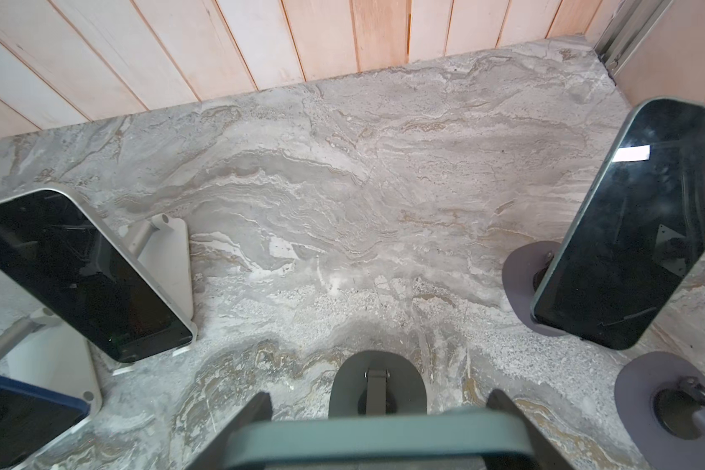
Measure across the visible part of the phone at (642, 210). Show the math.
Actual size ≈ 7.6 cm
Opposite edges: (596, 176), (701, 254)
Apparent size = √((701 - 596)² + (254 - 176)²) = 131 px
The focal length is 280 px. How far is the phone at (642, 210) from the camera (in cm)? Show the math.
Distance from the camera = focal length × actual size / apparent size = 280 × 7.6 / 131 = 16.2 cm
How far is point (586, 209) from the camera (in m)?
0.179
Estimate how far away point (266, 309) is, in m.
0.273
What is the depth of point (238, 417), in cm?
8.3
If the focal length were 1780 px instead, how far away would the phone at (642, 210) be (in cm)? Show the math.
Distance from the camera = focal length × actual size / apparent size = 1780 × 7.6 / 131 = 103.3 cm
